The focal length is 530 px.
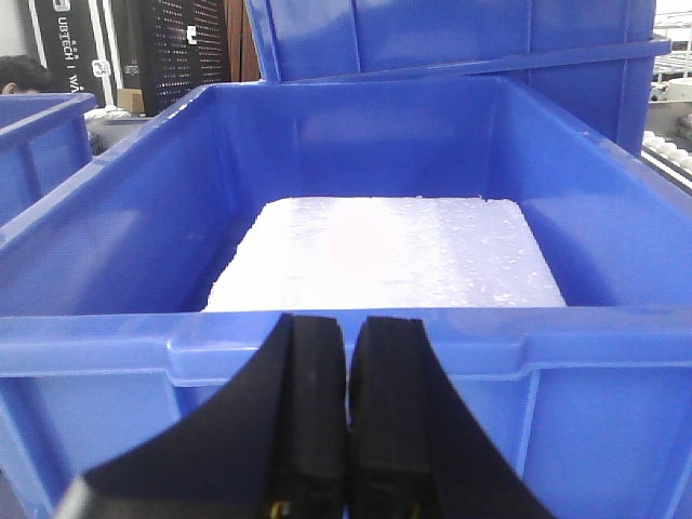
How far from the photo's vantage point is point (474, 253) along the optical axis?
1.347 ft

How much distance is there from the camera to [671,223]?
0.26 meters

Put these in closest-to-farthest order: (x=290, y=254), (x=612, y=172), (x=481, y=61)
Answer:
1. (x=612, y=172)
2. (x=290, y=254)
3. (x=481, y=61)

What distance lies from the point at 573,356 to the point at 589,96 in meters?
0.52

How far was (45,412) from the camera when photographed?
0.21 m

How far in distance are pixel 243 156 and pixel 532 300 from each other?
395 mm

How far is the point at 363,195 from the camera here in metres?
0.64

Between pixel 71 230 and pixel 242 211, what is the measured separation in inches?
13.62

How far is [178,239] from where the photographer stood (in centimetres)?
46.8

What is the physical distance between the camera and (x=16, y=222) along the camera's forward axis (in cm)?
27.3

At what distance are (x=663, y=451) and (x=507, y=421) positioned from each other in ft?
0.24

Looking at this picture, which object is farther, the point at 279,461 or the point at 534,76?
the point at 534,76

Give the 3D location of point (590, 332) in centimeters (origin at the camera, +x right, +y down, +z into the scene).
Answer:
(8.5, 3.2, 17.8)

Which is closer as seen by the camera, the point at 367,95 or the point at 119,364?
the point at 119,364

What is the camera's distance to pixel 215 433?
3.00 inches

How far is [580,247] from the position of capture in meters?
0.36

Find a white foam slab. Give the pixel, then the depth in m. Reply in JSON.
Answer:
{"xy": [388, 253], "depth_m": 0.418}

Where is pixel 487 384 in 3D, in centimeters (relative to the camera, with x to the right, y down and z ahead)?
(5.5, 5.3, 19.2)
